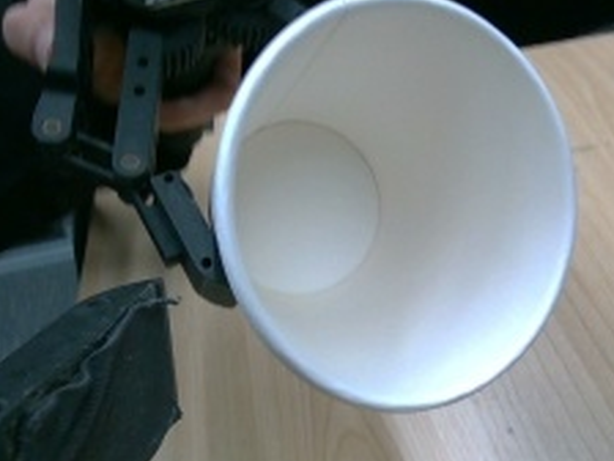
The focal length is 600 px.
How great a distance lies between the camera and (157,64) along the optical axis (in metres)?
0.19

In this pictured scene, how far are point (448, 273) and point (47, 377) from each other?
120 mm

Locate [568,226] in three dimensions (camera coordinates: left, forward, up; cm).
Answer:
(-6.2, 13.5, 0.1)

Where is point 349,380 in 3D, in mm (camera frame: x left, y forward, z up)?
(-9, 126, -32)

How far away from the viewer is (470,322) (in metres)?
0.15

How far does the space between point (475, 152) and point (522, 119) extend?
0.02 m

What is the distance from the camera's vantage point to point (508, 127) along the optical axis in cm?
14.5

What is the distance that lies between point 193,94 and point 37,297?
1.15 metres

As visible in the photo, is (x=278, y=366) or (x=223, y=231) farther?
(x=278, y=366)

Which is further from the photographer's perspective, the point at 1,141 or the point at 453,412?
the point at 1,141

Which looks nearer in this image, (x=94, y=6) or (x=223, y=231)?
(x=223, y=231)

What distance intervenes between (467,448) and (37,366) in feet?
0.66

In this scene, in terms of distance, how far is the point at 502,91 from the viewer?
0.14 meters

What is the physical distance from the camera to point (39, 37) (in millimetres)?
200

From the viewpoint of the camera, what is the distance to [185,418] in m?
0.27

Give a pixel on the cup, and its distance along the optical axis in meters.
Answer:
(401, 196), 0.184 meters

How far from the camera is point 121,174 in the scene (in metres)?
0.17

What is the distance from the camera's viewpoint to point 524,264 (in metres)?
0.14
